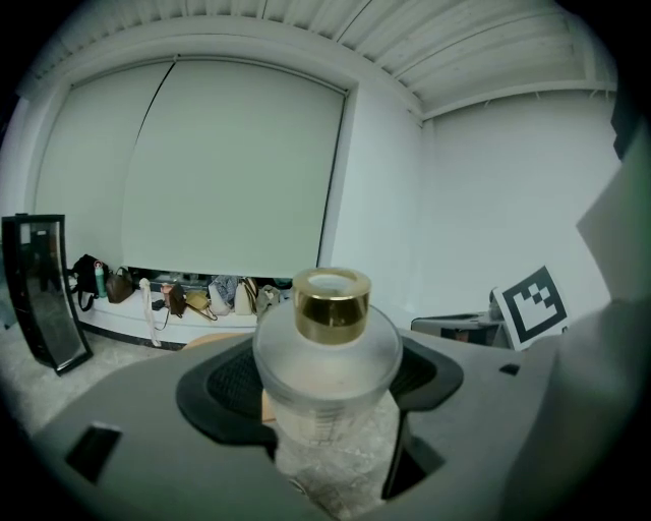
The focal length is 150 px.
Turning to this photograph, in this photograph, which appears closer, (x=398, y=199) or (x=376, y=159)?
(x=376, y=159)

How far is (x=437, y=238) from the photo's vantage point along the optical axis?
1.486m

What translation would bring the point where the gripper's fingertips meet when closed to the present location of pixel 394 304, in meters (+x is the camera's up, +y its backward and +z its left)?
(-0.504, -1.609, -0.821)

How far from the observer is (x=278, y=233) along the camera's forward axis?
1231 millimetres

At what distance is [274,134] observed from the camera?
1027 mm

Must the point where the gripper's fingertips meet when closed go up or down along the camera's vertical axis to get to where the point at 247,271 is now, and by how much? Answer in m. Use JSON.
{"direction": "down", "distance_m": 0.051}

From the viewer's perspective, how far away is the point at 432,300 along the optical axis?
147.0 centimetres

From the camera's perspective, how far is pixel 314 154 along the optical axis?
1.221m

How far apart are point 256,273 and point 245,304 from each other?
0.936 feet

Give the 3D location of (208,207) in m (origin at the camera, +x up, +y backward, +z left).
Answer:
(0.382, -0.947, 0.867)

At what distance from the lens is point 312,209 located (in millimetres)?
1325

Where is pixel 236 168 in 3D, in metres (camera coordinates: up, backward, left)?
(0.684, -0.974, 0.672)

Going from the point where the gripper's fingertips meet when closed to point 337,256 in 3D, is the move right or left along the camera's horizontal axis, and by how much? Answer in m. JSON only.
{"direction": "right", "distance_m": 0.091}

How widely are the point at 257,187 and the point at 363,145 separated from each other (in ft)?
3.253

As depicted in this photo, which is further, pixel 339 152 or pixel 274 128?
pixel 339 152

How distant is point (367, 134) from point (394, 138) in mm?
388

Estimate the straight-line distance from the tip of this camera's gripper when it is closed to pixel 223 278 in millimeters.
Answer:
1177

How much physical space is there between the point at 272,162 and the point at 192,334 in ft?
4.850

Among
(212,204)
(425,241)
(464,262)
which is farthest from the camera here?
(425,241)

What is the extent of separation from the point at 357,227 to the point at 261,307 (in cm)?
100.2

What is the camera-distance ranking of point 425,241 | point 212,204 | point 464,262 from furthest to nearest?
point 425,241 → point 464,262 → point 212,204

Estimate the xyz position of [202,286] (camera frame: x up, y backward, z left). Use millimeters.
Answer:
(-253, -1164, 1103)

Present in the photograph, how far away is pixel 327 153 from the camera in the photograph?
4.168ft

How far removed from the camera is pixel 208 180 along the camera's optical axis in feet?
2.961

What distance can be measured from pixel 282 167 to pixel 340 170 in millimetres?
493

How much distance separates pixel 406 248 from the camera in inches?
64.37

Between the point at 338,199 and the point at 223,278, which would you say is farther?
the point at 338,199
